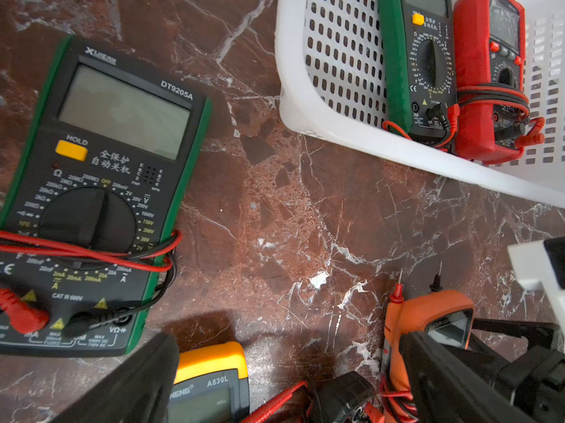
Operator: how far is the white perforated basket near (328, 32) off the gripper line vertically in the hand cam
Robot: Moving 128 mm up aligns it.
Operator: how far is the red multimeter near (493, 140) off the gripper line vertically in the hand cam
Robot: Moving 39 mm up aligns it.
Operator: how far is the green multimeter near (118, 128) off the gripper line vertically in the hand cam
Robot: Moving 65 mm up aligns it.
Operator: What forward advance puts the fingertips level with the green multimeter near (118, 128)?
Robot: About 88 mm.
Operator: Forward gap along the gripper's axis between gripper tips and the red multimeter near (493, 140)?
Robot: 182 mm forward.
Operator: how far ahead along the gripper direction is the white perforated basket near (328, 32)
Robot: About 218 mm.
